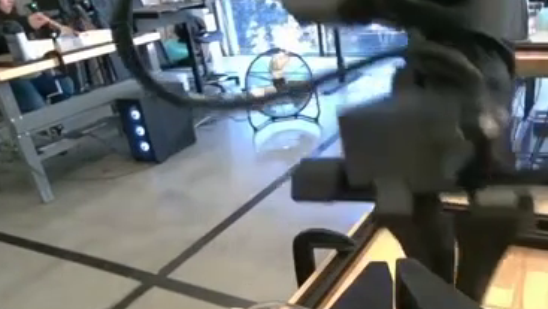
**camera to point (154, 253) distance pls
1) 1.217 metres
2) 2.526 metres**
2)

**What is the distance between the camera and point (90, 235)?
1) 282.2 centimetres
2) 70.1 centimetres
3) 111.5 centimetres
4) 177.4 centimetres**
1)

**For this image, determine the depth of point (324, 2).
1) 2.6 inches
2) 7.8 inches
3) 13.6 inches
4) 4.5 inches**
2)

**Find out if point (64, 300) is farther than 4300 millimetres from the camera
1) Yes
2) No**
2)

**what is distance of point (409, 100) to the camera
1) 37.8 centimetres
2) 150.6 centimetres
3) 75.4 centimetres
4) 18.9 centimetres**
4)

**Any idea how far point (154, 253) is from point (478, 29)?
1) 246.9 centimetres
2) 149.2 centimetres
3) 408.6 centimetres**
1)

